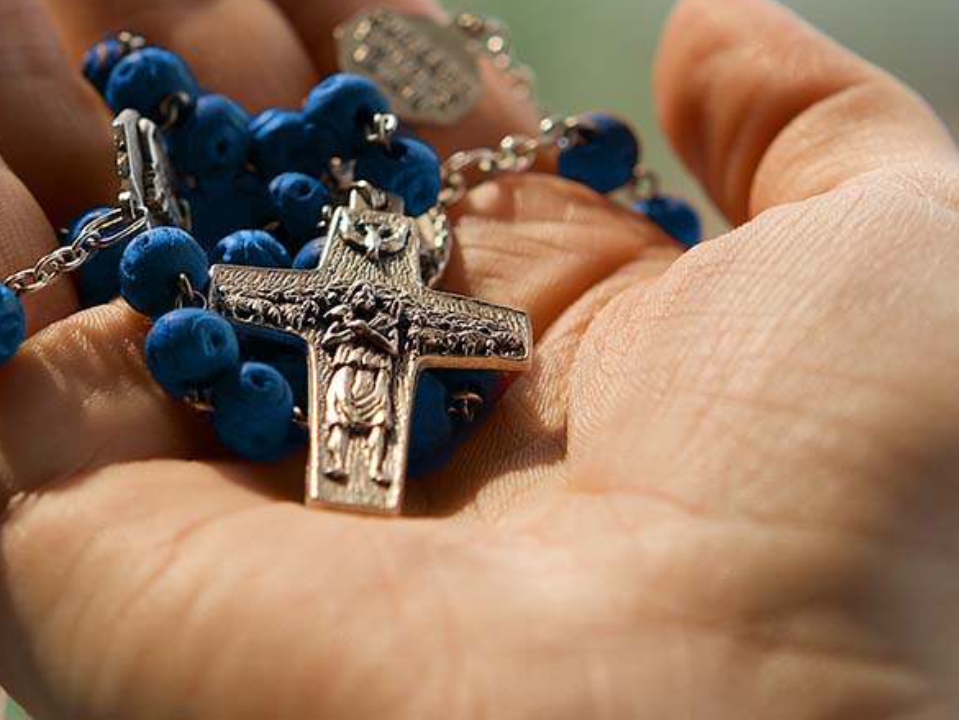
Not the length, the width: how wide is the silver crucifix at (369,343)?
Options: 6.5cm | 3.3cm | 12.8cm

3.3cm

